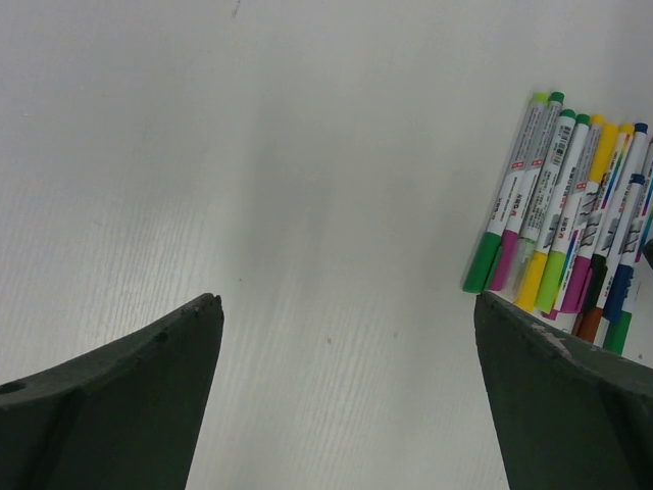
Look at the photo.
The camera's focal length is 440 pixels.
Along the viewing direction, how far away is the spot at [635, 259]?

roughly 29.9 centimetres

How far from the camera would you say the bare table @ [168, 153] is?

roughly 25.0 centimetres

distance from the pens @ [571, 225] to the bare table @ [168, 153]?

roughly 25.6 centimetres

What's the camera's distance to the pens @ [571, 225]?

roughly 28.4 centimetres

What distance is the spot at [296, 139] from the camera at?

roughly 26.2 centimetres

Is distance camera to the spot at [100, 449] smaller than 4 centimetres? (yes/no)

no

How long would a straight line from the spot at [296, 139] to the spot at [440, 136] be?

roughly 9.2 centimetres

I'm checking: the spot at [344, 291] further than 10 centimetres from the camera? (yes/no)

yes

